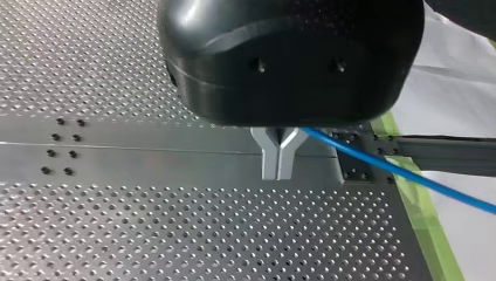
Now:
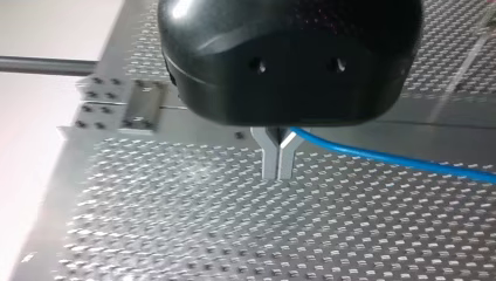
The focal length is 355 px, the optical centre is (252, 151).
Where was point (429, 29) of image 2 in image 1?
hidden
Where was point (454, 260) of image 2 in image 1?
out of view
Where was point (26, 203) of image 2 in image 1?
out of view
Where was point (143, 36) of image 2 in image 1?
out of view
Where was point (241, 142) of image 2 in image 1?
[46, 177]
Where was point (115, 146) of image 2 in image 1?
out of view
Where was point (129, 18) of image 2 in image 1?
out of view
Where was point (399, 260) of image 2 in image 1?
out of view
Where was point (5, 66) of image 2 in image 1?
out of view
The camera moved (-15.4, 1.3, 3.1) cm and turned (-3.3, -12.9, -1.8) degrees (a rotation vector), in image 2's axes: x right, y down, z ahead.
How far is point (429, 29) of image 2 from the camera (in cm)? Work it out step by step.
In image 1: hidden, so can't triangulate
Depth ≈ 65.3 cm
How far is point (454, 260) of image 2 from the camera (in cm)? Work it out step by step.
In image 1: out of view, so can't triangulate
Depth ≈ 42.6 cm
